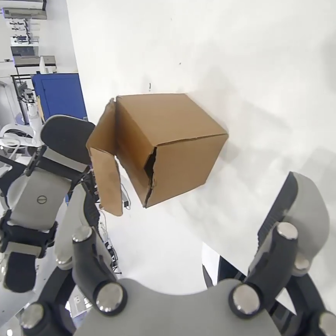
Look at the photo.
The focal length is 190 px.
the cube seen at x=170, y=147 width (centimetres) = 12.5
